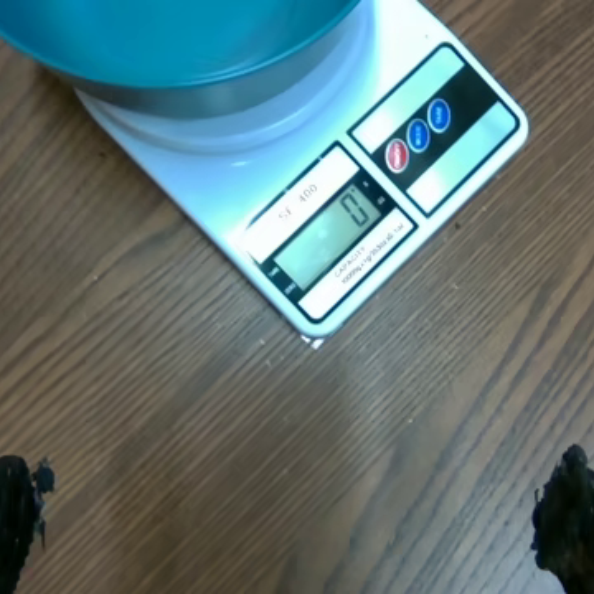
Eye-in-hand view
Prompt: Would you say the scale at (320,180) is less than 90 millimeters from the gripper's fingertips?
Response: No

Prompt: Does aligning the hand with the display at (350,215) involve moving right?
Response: Yes

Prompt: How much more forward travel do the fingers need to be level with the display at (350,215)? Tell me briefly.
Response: Looks like 171 millimeters.

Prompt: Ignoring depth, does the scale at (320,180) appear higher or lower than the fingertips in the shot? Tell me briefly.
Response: In the shot, the scale at (320,180) appears higher than the fingertips.

